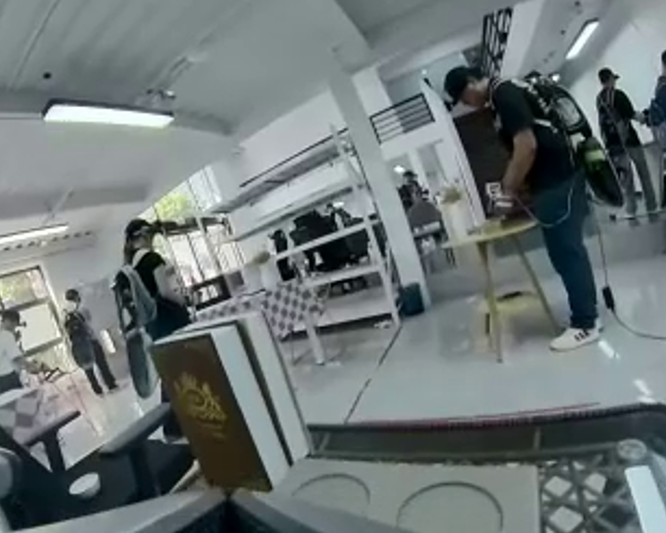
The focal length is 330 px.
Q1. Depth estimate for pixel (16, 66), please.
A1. 1.44 metres

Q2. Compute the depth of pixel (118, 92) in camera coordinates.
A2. 2.38 metres

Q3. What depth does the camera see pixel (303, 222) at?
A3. 4.02 metres

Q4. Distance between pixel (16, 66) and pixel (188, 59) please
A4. 1.23 metres

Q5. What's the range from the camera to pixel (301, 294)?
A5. 2.56 metres

